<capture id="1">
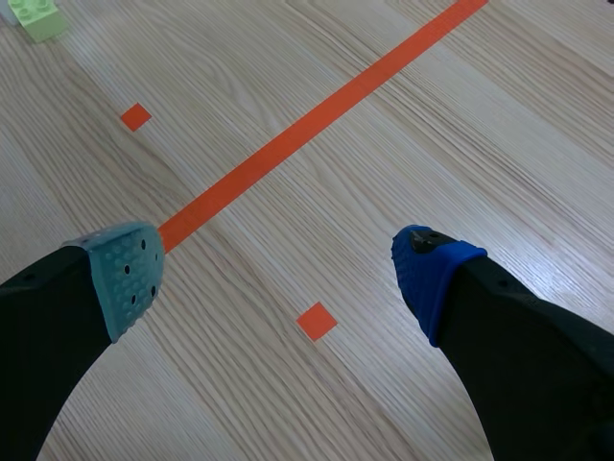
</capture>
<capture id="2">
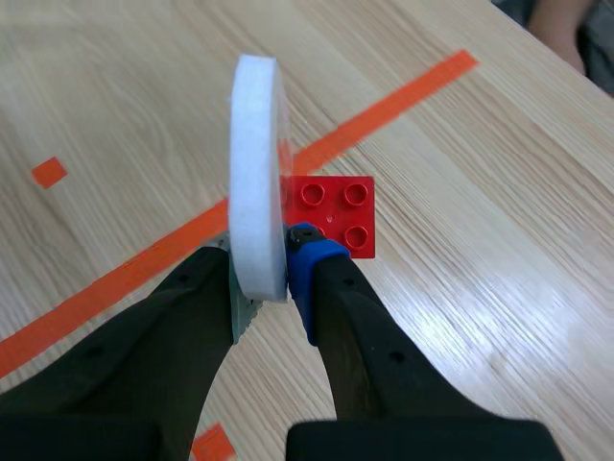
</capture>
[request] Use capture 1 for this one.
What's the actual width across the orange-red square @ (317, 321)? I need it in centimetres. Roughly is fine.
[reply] Looks like 2 cm.
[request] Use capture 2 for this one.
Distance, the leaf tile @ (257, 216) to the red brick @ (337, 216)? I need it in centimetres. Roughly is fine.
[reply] ~7 cm
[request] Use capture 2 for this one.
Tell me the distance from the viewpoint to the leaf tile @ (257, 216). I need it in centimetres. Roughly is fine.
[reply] The camera is 9 cm from the leaf tile @ (257, 216).
